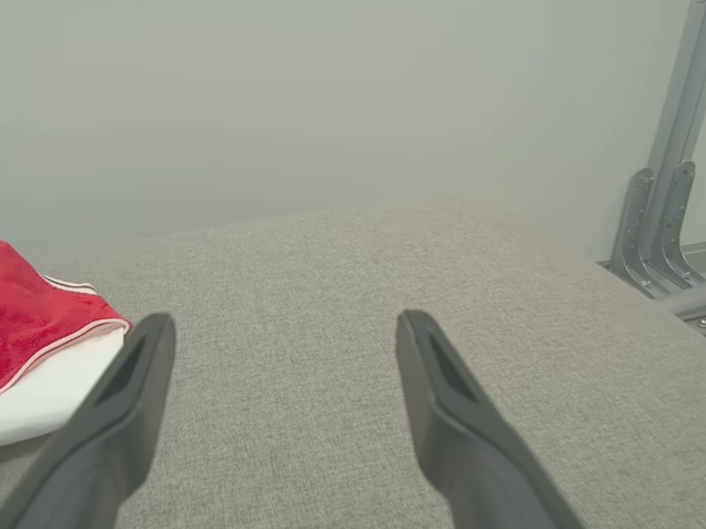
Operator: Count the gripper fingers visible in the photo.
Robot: Two
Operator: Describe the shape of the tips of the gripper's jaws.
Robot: Rounded
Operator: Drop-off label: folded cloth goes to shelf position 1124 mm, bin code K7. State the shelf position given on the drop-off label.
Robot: 1124 mm
Operator: How far into the scene is the spot at pixel (424,121), counting from the camera (inches)? Digits only.
Robot: 29.6
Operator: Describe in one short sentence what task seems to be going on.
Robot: An open gripper is held over a grey fabric-like surface, perhaps about to handle the red cloth at the left.
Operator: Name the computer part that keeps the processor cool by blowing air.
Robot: A fan
